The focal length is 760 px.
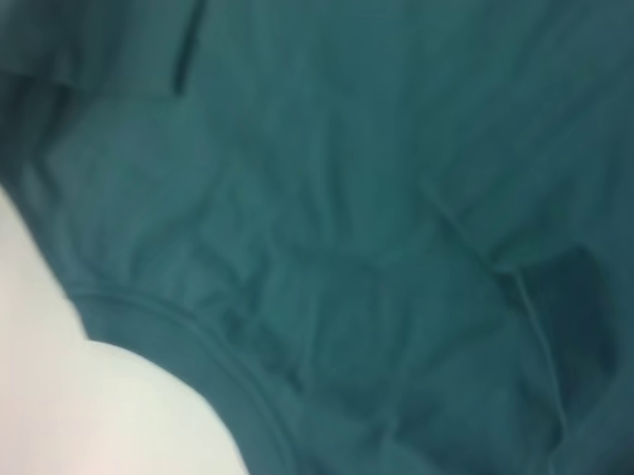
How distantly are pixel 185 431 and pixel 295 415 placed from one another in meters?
0.062

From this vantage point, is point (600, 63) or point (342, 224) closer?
point (600, 63)

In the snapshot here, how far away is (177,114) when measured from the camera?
36.9 centimetres

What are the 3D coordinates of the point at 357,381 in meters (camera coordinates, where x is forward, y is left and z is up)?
(0.279, -0.015, -0.052)

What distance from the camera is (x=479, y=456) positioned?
0.807 ft

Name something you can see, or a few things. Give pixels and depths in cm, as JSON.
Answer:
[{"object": "curved neckline", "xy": [183, 331], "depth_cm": 34.0}]

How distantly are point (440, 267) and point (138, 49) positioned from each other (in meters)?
0.215

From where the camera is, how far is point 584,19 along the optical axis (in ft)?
0.818

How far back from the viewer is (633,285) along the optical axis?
0.734ft

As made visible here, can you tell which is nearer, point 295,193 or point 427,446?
point 427,446

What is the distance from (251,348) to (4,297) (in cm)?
18.8

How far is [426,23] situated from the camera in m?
0.289

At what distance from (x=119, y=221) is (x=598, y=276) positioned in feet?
0.780

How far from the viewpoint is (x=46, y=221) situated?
1.372ft

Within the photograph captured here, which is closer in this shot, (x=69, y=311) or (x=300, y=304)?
(x=300, y=304)

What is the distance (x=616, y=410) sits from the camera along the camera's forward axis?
220 mm

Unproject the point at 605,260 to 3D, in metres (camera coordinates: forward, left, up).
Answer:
(0.230, -0.088, -0.007)

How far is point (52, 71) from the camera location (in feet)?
1.387
